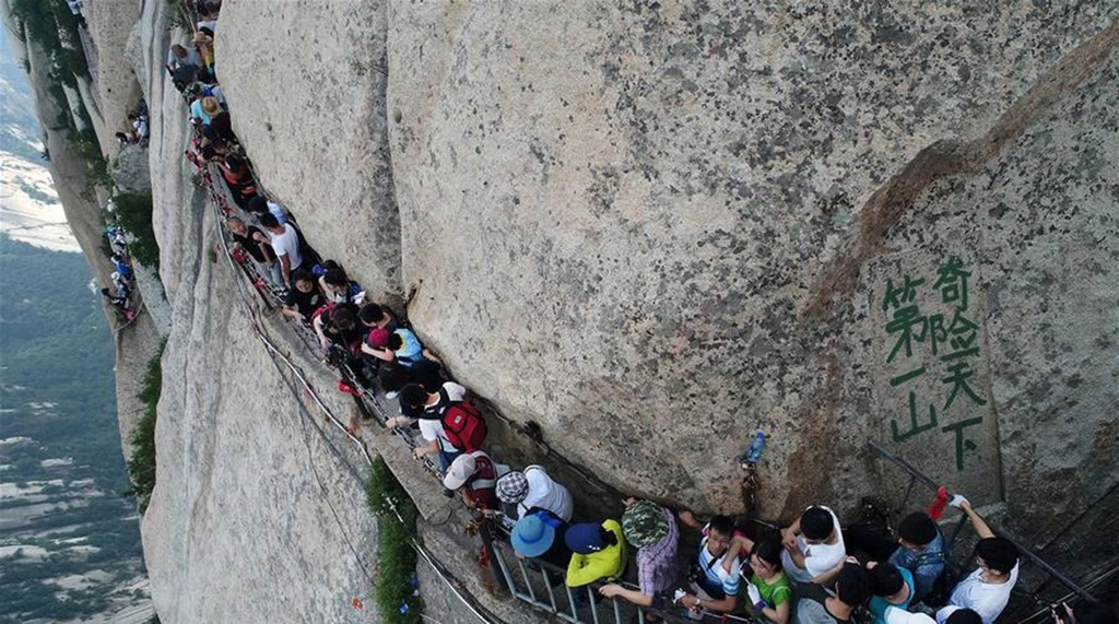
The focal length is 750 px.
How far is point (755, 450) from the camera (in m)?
5.145
